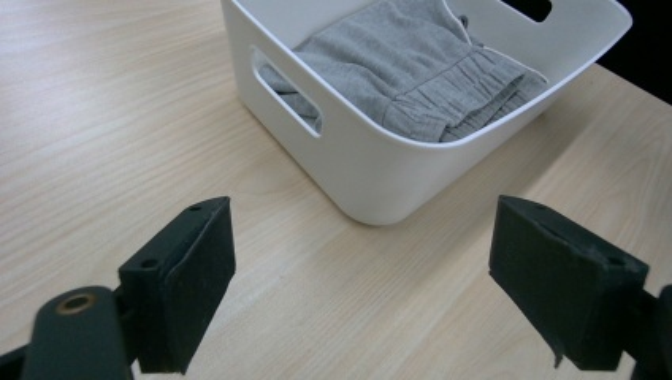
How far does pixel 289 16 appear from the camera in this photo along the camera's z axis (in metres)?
0.287

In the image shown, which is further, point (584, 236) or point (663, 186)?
point (663, 186)

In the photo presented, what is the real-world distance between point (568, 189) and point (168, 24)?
391 millimetres

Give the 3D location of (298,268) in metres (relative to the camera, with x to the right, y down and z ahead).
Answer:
(-0.022, 0.048, 0.210)

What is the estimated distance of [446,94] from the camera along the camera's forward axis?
0.835ft

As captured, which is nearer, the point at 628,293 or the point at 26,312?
the point at 628,293

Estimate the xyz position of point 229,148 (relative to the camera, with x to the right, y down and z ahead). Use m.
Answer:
(-0.078, -0.031, 0.255)

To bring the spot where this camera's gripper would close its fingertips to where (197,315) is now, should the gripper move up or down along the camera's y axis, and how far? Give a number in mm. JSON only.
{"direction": "down", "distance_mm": 18}

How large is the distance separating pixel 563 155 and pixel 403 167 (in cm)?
21.4

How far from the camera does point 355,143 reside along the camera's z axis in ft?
0.588

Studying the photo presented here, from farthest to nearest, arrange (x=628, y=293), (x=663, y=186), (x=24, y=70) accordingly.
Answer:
(x=663, y=186) > (x=24, y=70) > (x=628, y=293)

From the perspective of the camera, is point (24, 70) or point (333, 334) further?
point (24, 70)

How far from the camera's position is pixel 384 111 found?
23.3cm

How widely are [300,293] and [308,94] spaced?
0.115 metres

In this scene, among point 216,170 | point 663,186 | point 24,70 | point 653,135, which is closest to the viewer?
point 216,170

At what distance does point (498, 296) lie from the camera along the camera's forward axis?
218 millimetres

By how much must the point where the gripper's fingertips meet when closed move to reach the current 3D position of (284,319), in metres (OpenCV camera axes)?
(-0.039, 0.066, 0.080)

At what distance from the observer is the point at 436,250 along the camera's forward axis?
230 millimetres

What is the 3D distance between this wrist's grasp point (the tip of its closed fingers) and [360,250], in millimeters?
115

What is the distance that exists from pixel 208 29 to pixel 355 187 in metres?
0.244

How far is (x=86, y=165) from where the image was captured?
22.9 centimetres

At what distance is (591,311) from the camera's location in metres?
0.062

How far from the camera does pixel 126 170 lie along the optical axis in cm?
23.1

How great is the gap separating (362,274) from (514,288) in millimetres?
137

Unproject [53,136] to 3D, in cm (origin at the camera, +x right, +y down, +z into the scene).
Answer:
(-19.7, -3.7, 23.8)

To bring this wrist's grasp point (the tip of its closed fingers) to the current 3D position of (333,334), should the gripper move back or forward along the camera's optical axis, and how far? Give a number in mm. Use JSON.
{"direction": "forward", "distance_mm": 78}

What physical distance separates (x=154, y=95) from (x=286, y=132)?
0.121 metres
